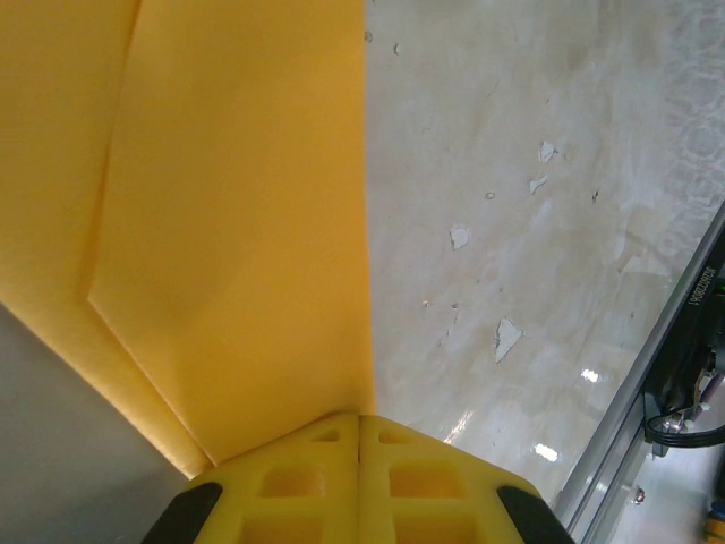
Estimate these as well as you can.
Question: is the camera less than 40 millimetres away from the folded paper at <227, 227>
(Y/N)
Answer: N

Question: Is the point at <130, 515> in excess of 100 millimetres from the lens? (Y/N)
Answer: N

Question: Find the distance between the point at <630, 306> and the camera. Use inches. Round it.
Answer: 8 inches

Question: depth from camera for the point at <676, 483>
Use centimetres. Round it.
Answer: 38 centimetres

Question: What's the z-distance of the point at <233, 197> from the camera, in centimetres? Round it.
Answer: 7 centimetres

